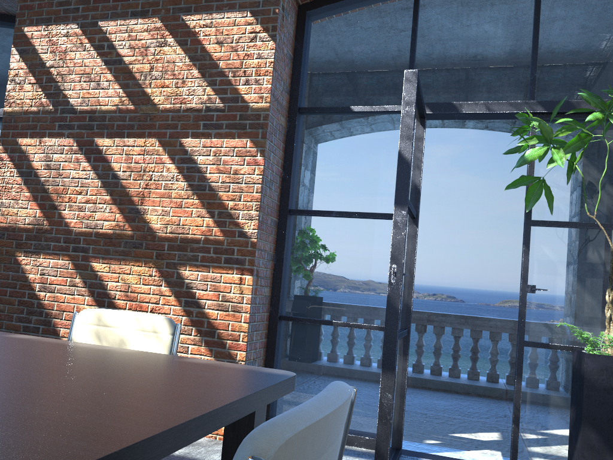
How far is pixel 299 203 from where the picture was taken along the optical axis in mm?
4194

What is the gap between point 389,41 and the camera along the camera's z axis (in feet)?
13.5

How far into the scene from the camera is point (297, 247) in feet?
13.7

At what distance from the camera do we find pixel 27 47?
4.51m

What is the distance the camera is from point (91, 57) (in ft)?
14.1

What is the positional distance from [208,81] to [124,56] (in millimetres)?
798

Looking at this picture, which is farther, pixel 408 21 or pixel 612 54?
pixel 408 21

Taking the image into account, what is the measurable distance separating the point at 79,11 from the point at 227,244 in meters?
2.40

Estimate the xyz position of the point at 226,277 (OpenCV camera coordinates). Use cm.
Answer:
(-57, 19, 379)

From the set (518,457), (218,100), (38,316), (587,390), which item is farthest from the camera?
(38,316)

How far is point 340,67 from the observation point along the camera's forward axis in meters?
4.20

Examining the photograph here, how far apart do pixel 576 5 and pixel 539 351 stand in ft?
8.03

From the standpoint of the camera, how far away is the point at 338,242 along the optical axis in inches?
160

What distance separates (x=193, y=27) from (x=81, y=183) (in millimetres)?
1500

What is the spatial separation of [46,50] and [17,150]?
34.4 inches

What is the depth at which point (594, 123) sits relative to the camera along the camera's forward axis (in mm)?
3098

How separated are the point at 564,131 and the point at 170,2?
10.0 ft

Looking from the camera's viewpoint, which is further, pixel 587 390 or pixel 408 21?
pixel 408 21

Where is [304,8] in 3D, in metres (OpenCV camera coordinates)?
(-0.02, -1.94, 4.25)

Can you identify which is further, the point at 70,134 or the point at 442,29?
the point at 70,134

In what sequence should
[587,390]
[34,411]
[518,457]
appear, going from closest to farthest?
[34,411]
[587,390]
[518,457]

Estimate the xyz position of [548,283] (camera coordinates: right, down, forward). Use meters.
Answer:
(1.65, 0.22, 3.63)

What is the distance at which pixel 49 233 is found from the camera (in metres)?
4.26
